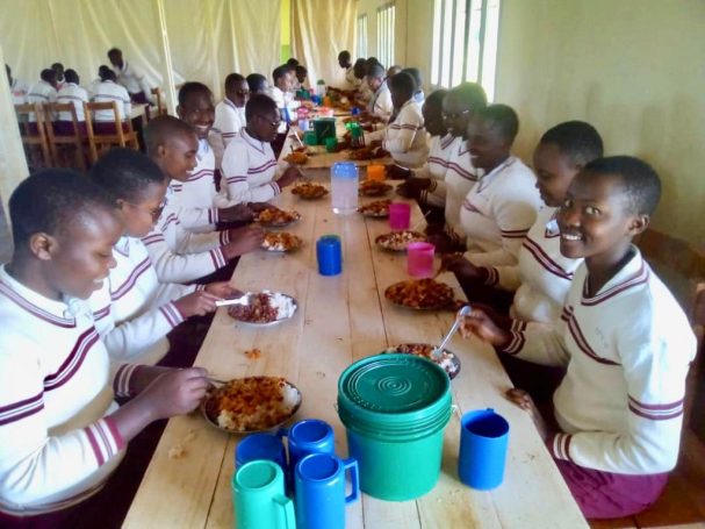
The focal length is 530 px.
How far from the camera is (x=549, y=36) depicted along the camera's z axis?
2963 millimetres

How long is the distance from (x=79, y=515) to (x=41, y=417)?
13.2 inches

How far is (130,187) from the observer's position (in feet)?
5.43

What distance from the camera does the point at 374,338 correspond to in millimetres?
1471

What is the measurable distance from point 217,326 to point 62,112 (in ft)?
18.9

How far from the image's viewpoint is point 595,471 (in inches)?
49.6

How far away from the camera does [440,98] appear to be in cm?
338

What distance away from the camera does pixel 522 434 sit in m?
1.10

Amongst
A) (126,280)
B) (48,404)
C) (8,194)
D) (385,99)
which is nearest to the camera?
(48,404)

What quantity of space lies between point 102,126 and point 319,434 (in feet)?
20.2

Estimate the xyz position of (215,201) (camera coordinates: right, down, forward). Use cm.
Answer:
(-77, -35, 300)

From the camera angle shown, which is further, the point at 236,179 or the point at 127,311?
the point at 236,179

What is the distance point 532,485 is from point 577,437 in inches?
12.2

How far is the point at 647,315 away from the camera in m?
1.11

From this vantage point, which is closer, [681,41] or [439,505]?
[439,505]

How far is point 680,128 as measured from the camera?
1916 mm

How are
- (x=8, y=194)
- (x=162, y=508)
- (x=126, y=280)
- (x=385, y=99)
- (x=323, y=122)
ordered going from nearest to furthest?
(x=162, y=508), (x=126, y=280), (x=8, y=194), (x=323, y=122), (x=385, y=99)

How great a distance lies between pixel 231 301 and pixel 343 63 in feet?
29.8

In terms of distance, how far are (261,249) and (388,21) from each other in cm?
839

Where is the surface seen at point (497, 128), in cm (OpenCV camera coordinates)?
(60, -56, 218)

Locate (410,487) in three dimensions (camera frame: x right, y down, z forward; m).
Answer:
(0.10, 0.39, 0.93)

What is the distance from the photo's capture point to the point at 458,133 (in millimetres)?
2863

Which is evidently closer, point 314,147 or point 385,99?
point 314,147
